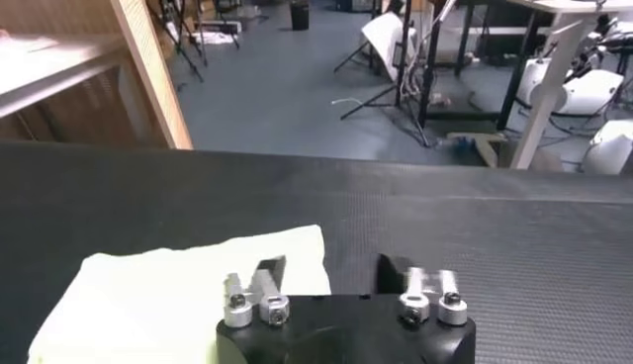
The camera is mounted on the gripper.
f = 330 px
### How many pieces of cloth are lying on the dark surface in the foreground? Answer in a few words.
Just one piece

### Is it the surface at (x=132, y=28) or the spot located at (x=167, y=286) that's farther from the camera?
The surface at (x=132, y=28), I'd say.

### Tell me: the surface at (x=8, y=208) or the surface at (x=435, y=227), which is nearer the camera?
The nearer one is the surface at (x=435, y=227).

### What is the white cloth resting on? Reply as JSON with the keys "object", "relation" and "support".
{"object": "white cloth", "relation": "on", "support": "dark textured surface"}

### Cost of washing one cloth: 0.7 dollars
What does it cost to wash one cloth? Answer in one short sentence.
Washing one cloth costs 0.7 dollars.

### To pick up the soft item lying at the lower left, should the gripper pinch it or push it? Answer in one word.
Pinch

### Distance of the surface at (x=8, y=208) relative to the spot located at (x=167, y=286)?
Roughly 18.2 centimeters.

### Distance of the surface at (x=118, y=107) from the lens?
Approximately 97.6 centimeters.

